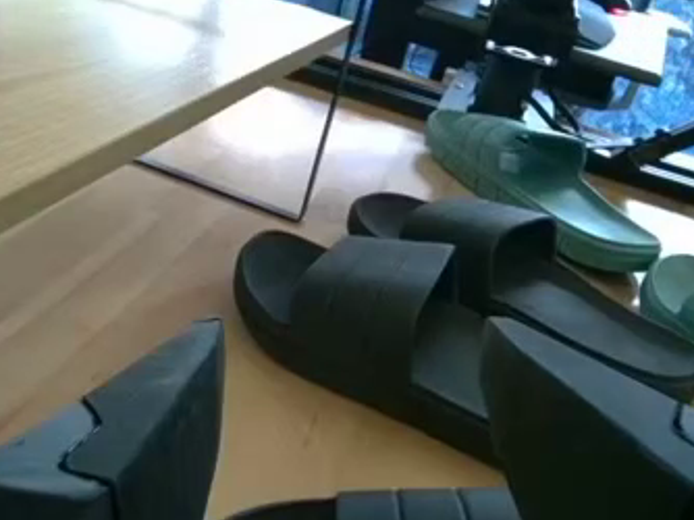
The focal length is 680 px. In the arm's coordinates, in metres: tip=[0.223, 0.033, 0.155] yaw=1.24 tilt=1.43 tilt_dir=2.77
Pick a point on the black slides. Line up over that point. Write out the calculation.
Black slides: pixel (443, 323)
Where the gripper would land: below the image
Error right in the image ≈ 0.117 m
Error up in the image ≈ 0.226 m
Image right, in the arm's axes = (cos(yaw), sin(yaw)) = (cos(1.24), sin(1.24)) = (0.325, 0.946)
Image up, in the arm's axes = (-sin(yaw), cos(yaw)) = (-0.946, 0.325)
Move = error right × image right + error up × image up = 0.117 × (0.325, 0.946) + 0.226 × (-0.946, 0.325) = (-0.176, 0.184) m
New position = tip + move = (0.223, 0.033) + (-0.176, 0.184) = (0.047, 0.217) m
Distance to move = √((-0.176)² + 0.184²) = 0.255 m
Already lined up (within 0.02 m)? 0.255 ≥ 0.02, so no
